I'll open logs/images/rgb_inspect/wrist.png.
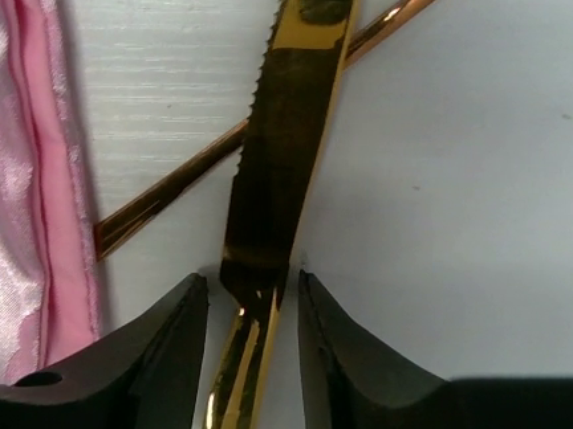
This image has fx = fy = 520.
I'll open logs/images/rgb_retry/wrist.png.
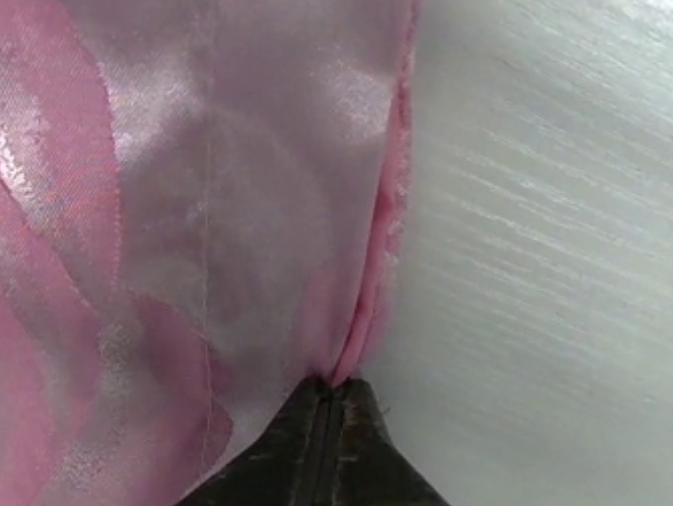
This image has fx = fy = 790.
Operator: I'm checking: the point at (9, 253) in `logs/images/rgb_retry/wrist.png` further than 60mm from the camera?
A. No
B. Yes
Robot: B
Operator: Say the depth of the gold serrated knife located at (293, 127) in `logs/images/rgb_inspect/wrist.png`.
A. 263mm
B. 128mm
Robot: B
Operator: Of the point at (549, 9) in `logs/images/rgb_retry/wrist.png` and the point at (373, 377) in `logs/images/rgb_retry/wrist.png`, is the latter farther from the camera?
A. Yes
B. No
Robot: A
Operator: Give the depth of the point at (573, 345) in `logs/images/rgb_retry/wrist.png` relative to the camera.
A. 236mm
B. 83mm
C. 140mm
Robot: C
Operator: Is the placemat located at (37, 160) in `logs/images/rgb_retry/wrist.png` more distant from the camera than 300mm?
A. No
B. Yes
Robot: A
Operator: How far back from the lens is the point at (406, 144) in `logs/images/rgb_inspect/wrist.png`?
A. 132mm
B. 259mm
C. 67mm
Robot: A
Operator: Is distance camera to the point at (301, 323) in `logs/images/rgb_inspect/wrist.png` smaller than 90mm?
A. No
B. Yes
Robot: A
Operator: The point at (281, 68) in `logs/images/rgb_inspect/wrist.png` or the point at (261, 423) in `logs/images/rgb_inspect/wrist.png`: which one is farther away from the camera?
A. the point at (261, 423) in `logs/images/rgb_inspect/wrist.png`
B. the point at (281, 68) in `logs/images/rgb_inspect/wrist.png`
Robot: A
